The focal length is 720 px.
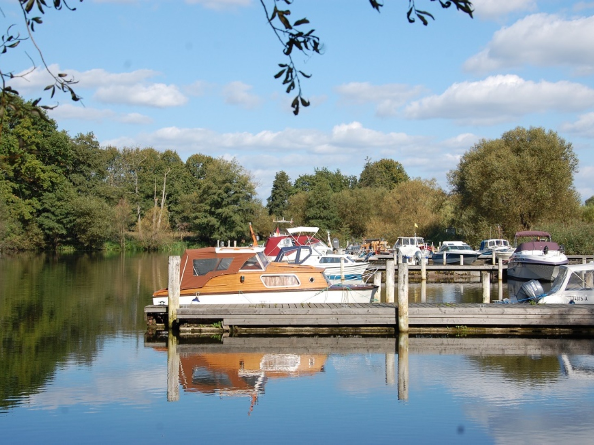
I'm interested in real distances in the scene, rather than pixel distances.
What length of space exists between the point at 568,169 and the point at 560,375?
4253 centimetres

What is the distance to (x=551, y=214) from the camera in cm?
5466

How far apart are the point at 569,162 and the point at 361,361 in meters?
44.1

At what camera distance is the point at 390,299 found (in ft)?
74.3

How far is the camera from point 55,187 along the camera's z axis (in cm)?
7473

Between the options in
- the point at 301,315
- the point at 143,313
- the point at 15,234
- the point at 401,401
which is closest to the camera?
the point at 401,401

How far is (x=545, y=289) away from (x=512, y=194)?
69.9 ft

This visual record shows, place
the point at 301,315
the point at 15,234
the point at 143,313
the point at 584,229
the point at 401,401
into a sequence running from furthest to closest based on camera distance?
1. the point at 15,234
2. the point at 584,229
3. the point at 143,313
4. the point at 301,315
5. the point at 401,401

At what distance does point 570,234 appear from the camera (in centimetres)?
4749

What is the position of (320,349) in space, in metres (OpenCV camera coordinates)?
(0.60, 3.29, 18.51)

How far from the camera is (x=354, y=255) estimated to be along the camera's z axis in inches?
1846

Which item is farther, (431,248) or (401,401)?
(431,248)

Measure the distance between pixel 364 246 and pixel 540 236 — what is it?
49.7 feet

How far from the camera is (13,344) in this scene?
19611 millimetres

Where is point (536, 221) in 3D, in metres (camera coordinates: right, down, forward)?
(18.70, -0.11, 55.61)

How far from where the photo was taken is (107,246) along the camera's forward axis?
260 ft

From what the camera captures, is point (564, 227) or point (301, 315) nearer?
point (301, 315)

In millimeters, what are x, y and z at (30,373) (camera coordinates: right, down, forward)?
(-5950, 3374, 16129)

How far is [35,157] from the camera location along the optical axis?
6791 cm

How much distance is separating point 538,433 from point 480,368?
4676 mm

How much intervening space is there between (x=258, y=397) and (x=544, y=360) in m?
7.19

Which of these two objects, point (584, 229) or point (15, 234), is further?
point (15, 234)

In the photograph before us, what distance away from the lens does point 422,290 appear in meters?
33.7
